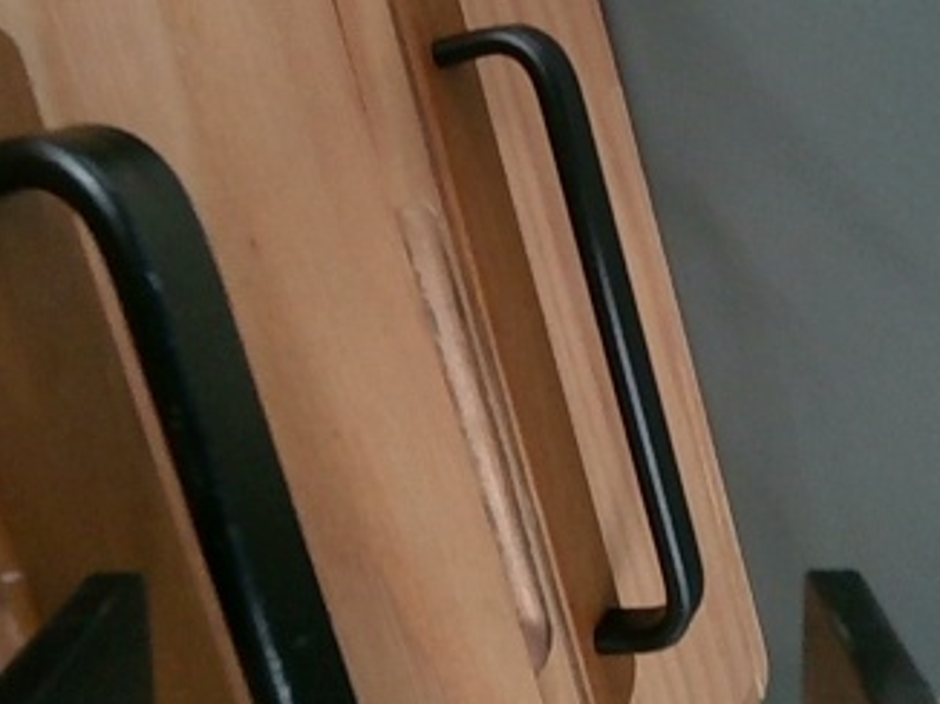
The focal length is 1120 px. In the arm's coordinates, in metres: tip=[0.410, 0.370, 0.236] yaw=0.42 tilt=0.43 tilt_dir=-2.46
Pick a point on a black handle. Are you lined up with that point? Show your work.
Black handle: at (627, 627)
Going straight down, the gripper lands at: (817, 197)
Error right in the picture: about -0.022 m
Error up in the picture: about -0.091 m
Picture right, in the arm's axes = (cos(yaw), sin(yaw)) = (cos(0.42), sin(0.42)) = (0.913, 0.408)
Picture up, in the arm's axes = (-sin(yaw), cos(yaw)) = (-0.408, 0.913)
Move = error right * picture right + error up * picture up = -0.022 * (0.913, 0.408) + (-0.091) * (-0.408, 0.913) = (0.017, -0.092) m
New position = tip + move = (0.410, 0.370) + (0.017, -0.092) = (0.427, 0.278) m
Length of the move = sqrt(0.017^2 + (-0.092)^2) = 0.094 m
Lined up (within 0.02 m)? 0.094 >= 0.02, so no
